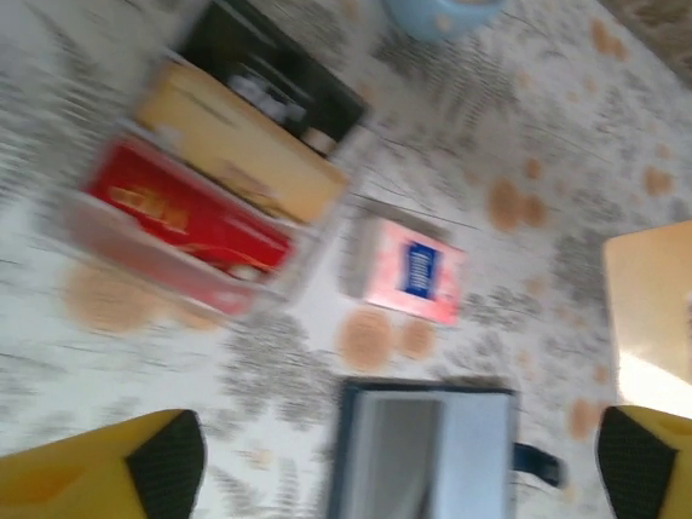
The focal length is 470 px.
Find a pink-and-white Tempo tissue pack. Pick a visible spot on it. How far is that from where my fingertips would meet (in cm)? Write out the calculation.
Where the fingertips would meet: pixel (400, 429), depth ~ 9.4 cm
Pink-and-white Tempo tissue pack: pixel (415, 271), depth ~ 29.6 cm
Forward = object depth - fingertip depth = 29.6 - 9.4 = 20.2 cm
Right of the fingertips ~ 1.3 cm
Down from the fingertips ~ -2.5 cm
Distance = sqrt(forward**2 + right**2 + down**2) = sqrt(20.2**2 + 1.3**2 + (-2.5)**2) = 20.4 cm
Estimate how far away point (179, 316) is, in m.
0.237
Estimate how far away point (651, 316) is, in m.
0.130
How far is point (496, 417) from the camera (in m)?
0.355
